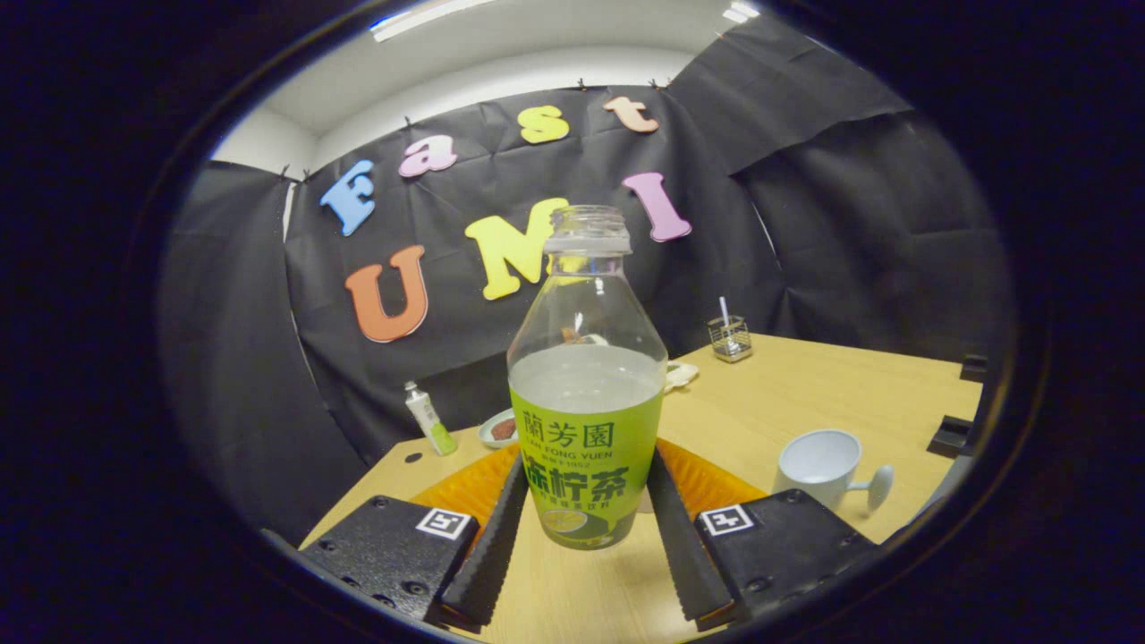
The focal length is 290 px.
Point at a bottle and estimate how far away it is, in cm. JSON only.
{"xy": [586, 359], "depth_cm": 9.1}
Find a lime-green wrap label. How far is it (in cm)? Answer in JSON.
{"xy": [586, 450], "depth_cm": 9.0}
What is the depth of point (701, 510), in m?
0.07
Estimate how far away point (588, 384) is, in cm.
8.9
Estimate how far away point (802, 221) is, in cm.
70.3
